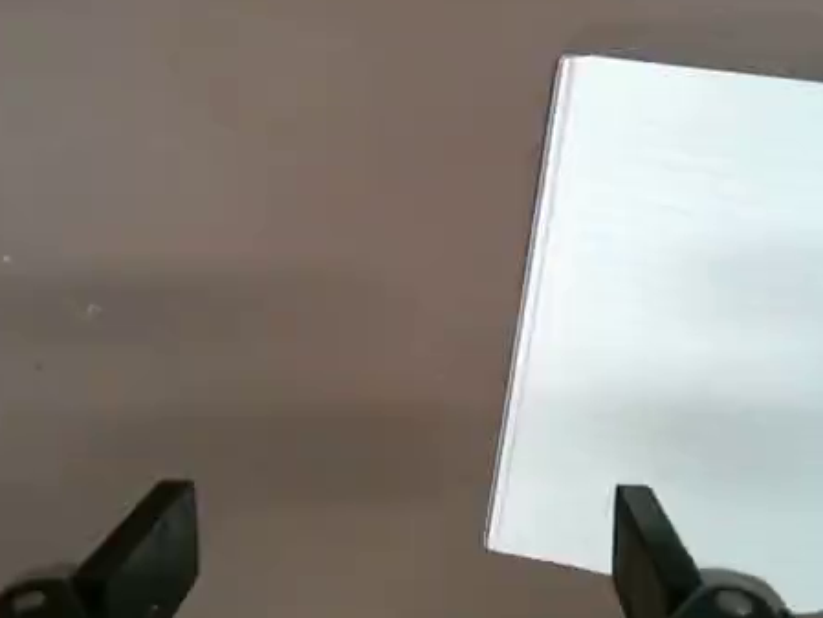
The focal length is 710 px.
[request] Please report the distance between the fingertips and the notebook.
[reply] 19.2 cm
